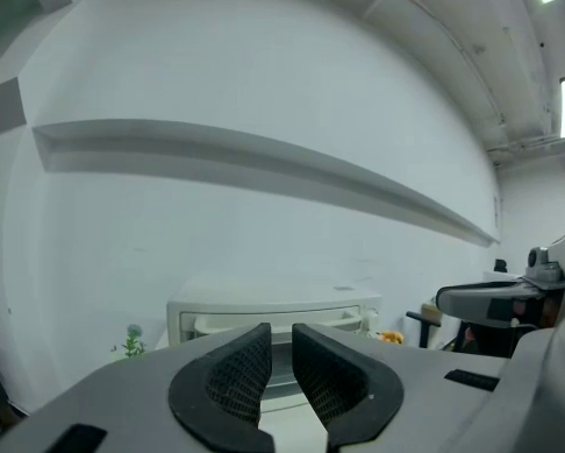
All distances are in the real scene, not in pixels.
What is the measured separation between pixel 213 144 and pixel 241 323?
26.15 inches

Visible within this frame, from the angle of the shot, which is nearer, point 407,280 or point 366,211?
point 366,211

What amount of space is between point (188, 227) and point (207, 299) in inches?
18.07

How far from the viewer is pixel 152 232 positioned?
1.877ft

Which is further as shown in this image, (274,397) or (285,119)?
(285,119)

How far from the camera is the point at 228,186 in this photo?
68.5 cm

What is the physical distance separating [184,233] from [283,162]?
515 millimetres

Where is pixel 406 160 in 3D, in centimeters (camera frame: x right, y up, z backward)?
(71.1, 39.0, -87.1)

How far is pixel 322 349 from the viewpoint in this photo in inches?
2.76

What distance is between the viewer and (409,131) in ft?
3.01

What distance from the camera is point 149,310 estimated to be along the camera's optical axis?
1.761ft

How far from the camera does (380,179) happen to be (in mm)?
842

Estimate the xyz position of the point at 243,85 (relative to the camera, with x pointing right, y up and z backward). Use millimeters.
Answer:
(-144, 538, -567)

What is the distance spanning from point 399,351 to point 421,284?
1519 mm

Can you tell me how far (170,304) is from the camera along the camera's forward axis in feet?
0.69

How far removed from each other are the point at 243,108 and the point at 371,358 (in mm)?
718

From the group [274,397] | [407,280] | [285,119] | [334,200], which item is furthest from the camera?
[407,280]

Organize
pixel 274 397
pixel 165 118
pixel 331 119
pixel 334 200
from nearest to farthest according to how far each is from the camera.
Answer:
pixel 274 397, pixel 165 118, pixel 331 119, pixel 334 200

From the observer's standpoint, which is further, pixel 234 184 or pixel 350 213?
pixel 350 213

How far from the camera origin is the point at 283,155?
722 millimetres

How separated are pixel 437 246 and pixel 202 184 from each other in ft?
5.84

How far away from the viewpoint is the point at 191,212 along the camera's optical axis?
2.062ft

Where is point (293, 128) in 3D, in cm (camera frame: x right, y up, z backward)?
(4.3, 37.2, -62.6)
